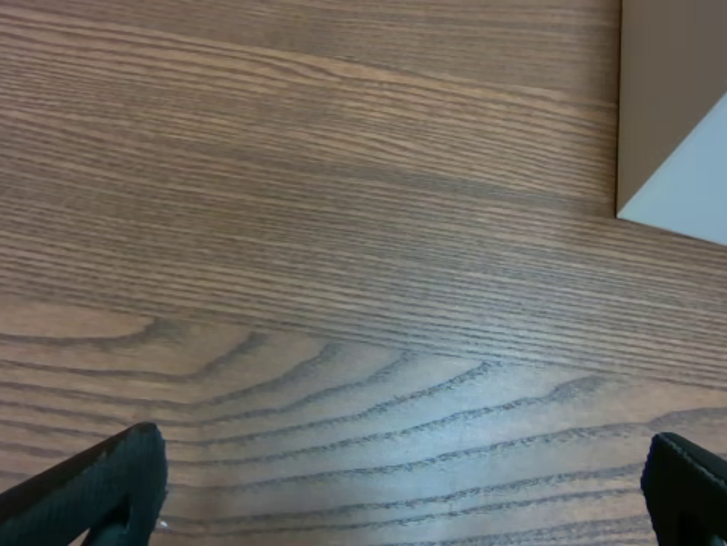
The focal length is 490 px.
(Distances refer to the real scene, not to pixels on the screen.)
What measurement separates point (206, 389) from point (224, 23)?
8.05 inches

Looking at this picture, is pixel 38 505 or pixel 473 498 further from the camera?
pixel 473 498

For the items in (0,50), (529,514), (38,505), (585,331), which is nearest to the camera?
(38,505)

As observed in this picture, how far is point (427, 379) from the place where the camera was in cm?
19.5

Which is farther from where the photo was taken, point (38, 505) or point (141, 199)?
point (141, 199)

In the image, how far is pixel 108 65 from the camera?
26.2 cm

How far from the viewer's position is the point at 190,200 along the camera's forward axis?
22.8cm

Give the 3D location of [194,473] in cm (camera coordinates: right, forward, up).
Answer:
(-5.9, 17.8, -7.1)

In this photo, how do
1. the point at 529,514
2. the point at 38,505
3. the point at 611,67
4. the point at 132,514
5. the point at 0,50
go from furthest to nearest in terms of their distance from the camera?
the point at 611,67 > the point at 0,50 > the point at 529,514 > the point at 132,514 > the point at 38,505

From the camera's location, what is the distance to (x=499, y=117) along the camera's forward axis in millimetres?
260

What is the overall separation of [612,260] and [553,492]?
0.11 meters

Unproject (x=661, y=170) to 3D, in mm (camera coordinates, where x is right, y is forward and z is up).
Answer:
(128, 200, 44)

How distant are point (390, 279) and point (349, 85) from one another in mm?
116

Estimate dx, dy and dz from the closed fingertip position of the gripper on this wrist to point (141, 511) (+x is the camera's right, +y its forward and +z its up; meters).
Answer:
(-0.047, -0.004, -0.009)

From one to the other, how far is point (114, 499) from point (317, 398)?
11.1 centimetres

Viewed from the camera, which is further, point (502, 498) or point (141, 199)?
point (141, 199)

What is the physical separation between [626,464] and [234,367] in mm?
158

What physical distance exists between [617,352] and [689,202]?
0.253 feet

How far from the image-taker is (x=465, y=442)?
0.607ft

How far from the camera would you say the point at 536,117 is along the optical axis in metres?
0.26

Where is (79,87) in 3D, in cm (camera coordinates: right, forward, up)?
(-13.9, 25.5, 9.2)

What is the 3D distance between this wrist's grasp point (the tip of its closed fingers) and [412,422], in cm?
9.6

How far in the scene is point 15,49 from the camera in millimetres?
264

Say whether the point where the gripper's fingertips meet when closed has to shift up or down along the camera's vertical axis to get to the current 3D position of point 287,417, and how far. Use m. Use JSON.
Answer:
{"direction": "down", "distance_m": 0.020}

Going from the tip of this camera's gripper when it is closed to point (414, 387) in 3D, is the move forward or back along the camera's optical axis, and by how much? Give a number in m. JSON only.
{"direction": "forward", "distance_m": 0.099}

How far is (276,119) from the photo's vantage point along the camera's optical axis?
0.826 ft

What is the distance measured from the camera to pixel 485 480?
0.587 ft
